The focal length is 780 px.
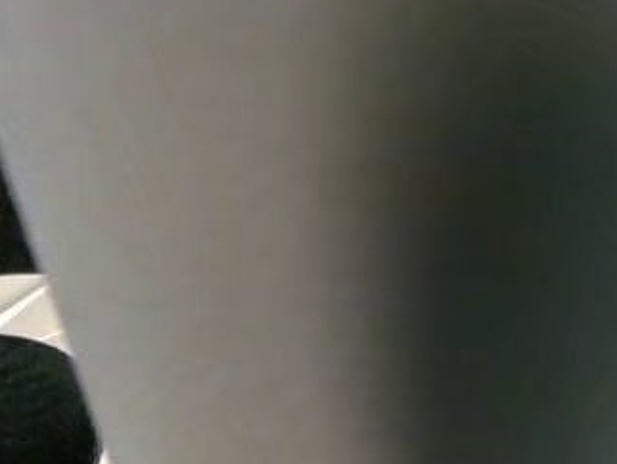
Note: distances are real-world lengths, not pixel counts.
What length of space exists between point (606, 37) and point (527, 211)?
0.010 metres

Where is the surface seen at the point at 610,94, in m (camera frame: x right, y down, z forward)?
(0.016, -0.007, 0.042)

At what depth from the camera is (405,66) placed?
41mm

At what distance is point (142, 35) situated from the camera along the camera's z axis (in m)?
0.045

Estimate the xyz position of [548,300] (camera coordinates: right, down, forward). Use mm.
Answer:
(14, 4, 43)

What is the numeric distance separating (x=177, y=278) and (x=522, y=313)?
0.021 m

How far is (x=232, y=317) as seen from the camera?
4.7cm

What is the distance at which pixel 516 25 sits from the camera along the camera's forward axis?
0.041 meters

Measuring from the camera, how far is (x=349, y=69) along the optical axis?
0.042 meters

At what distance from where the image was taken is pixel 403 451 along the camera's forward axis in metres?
0.046

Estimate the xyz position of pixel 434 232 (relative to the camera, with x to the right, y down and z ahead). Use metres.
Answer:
(0.007, 0.000, 0.043)

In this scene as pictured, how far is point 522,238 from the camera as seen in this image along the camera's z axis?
0.042 m

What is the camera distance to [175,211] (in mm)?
47

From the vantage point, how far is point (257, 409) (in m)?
0.048
